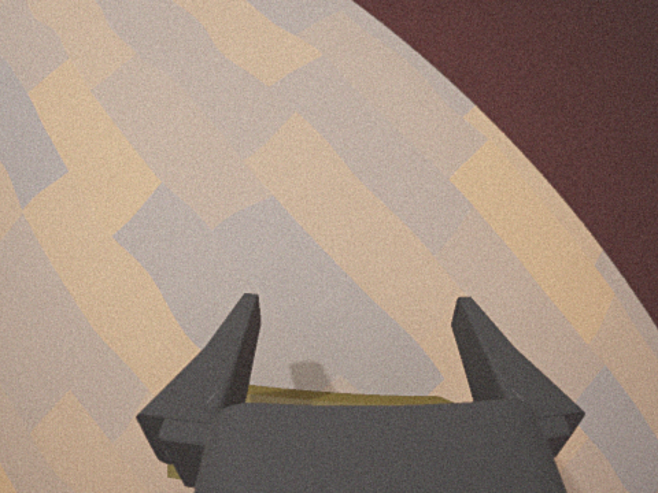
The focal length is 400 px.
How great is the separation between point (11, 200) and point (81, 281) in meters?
0.06

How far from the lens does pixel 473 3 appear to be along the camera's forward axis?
4.515 feet

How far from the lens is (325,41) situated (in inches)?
7.11

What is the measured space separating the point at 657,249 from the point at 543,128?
69.6 centimetres

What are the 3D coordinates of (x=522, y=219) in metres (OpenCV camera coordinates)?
(0.090, -0.012, 0.171)

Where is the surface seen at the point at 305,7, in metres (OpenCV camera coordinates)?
(-0.013, -0.125, 0.185)

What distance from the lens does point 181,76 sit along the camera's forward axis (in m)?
0.17

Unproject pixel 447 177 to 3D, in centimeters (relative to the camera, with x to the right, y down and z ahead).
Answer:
(5.3, -3.1, 17.1)

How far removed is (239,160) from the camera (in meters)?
0.16

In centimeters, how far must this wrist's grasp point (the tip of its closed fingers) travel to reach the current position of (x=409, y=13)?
152.3

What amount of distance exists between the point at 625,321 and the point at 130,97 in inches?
10.65

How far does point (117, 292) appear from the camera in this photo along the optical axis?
5.80 inches

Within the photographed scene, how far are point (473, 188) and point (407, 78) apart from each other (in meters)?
0.06

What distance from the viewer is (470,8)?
1366 mm

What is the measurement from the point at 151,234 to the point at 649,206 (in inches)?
69.99

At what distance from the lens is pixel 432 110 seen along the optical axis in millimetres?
178

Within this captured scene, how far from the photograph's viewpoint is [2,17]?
0.559ft

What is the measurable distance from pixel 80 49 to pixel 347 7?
14.6 cm

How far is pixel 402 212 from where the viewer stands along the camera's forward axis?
165mm
